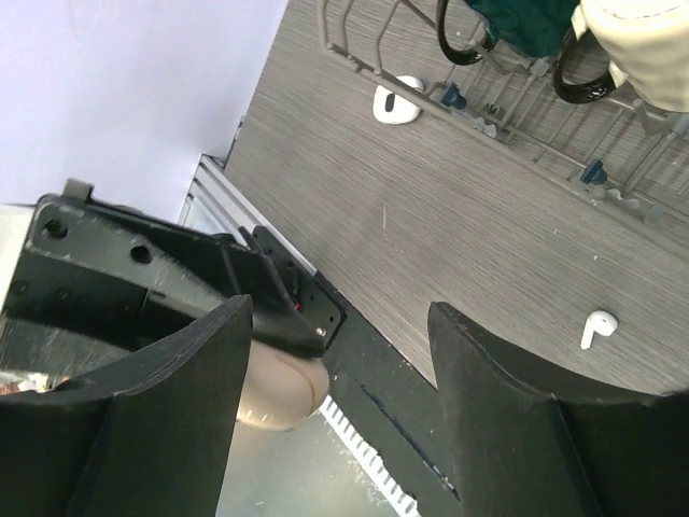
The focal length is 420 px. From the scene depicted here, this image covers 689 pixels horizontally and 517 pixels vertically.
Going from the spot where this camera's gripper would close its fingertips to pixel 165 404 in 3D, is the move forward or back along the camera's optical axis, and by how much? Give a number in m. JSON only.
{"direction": "back", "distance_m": 0.071}

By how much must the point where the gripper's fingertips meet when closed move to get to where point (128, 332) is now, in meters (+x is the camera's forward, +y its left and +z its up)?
(0.032, 0.091, -0.014)

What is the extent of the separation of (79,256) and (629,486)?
0.18 m

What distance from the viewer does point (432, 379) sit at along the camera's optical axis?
38.9 centimetres

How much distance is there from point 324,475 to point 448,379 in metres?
0.41

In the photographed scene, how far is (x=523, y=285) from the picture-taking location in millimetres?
338

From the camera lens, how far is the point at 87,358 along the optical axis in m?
0.17

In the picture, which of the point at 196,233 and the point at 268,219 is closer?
the point at 196,233

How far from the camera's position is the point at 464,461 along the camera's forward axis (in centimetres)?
10.2

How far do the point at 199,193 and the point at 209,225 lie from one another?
67 mm

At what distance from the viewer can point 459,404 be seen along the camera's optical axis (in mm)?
108

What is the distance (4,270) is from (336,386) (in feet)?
1.14

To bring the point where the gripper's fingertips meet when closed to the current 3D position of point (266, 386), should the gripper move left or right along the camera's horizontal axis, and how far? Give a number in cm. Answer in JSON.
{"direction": "left", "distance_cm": 2.4}

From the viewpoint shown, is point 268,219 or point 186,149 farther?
point 186,149

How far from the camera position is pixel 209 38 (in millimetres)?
601

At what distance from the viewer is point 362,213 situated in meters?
0.46

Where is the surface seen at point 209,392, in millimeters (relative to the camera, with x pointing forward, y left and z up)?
(102, 33, -33)

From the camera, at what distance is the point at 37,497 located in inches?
2.02

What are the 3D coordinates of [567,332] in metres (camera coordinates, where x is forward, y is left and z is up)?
(0.314, -0.166, -0.056)

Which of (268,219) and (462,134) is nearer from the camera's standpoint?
(462,134)

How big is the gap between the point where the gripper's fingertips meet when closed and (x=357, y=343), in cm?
31.0

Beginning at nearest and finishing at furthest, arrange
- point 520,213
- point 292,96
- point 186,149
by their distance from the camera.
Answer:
point 520,213
point 292,96
point 186,149

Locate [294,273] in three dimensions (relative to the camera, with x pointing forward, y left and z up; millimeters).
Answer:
(512, 63, -18)

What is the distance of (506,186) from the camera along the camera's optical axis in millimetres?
351

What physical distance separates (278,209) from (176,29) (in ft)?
0.94

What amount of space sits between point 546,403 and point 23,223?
0.676ft

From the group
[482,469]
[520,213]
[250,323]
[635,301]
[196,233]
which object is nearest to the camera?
[482,469]
